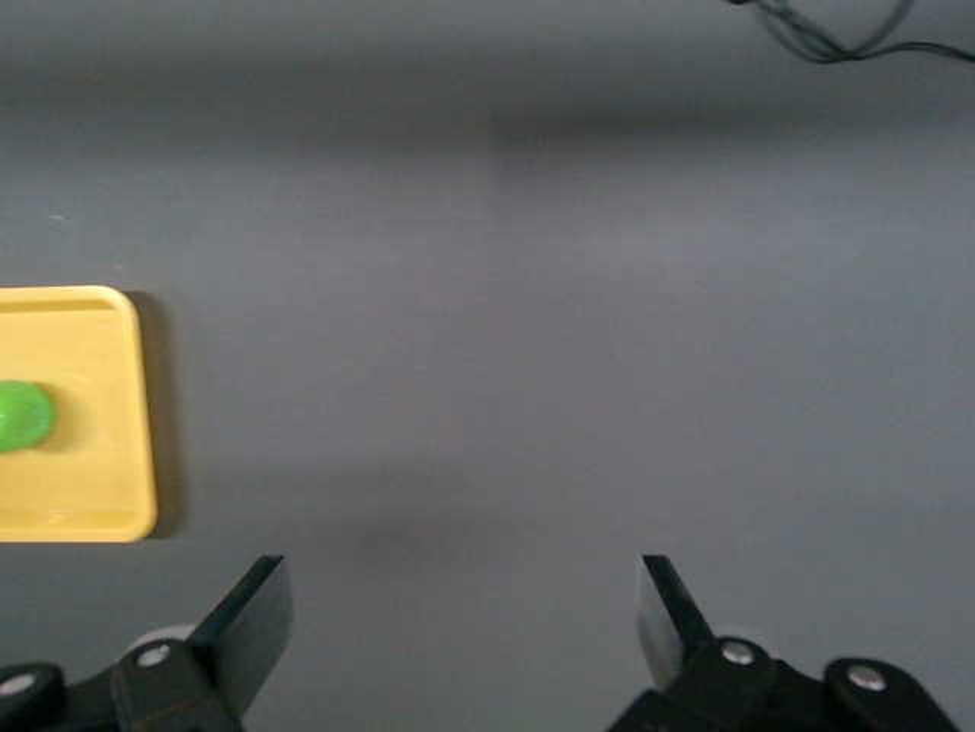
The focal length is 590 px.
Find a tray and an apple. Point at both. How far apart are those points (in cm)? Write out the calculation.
Tray: at (92, 488), depth ≈ 63.3 cm
Apple: at (23, 415), depth ≈ 58.5 cm
Difference in the image plane ≈ 9.1 cm
Depth difference = 63.3 − 58.5 = 4.8 cm
Straight-line distance = √(difference in the image plane² + depth difference²) = √(9.1² + 4.8²) = 10.3 cm
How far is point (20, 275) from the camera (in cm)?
61.5
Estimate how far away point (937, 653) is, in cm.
58.3
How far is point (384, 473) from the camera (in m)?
0.608
